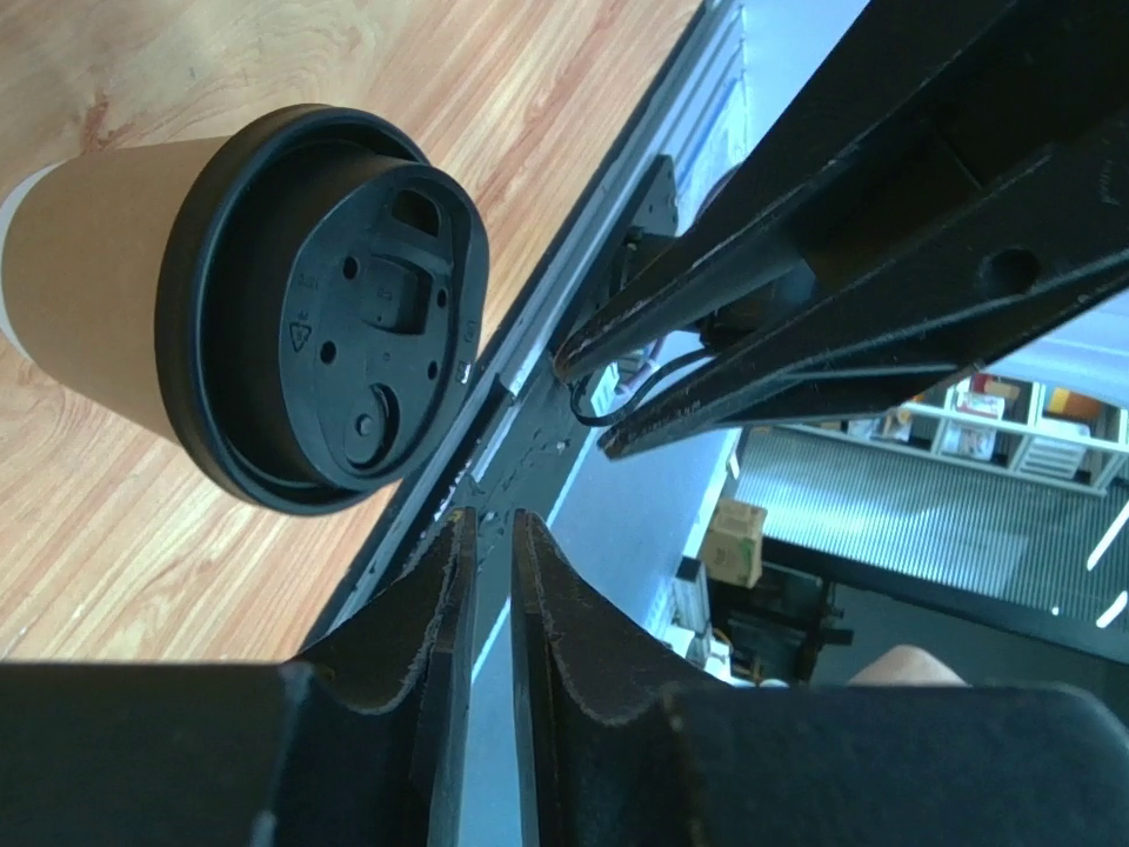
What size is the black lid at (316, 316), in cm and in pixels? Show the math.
Physical size ≈ 8.3 cm
Edges: (278, 510), (358, 112)
Apparent size = √((358 − 278)² + (510 − 112)²) = 406 px
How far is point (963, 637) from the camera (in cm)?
389.0
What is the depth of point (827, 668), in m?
4.13
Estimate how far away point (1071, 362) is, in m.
0.41
